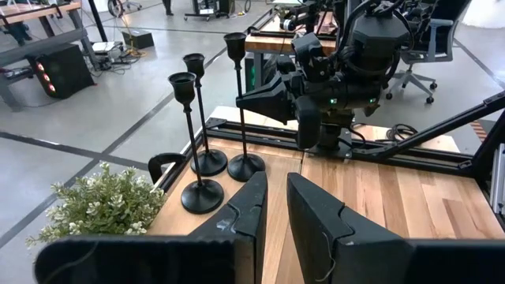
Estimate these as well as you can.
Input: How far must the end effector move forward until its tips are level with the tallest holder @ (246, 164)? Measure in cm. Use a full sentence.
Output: The axial distance from the jaws to the tallest holder @ (246, 164) is 31.9 centimetres.
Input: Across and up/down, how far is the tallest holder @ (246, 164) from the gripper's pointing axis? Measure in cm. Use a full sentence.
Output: To center the tallest holder @ (246, 164) on the tool axis, the gripper moves 2.5 centimetres to the left and 13.4 centimetres down.
